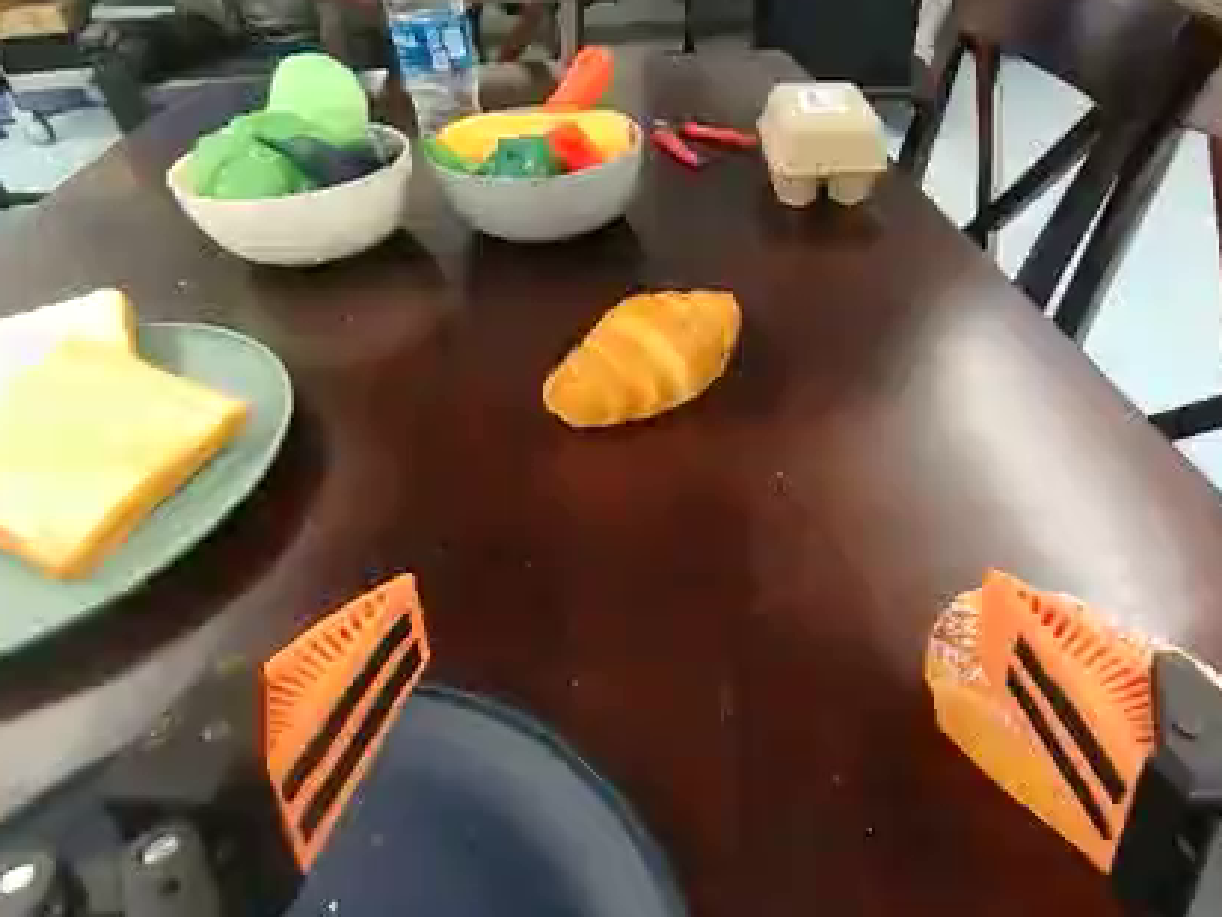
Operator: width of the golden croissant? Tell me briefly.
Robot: Maybe 2.6 inches.
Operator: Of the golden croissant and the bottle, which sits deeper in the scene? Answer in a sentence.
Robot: The bottle is more distant.
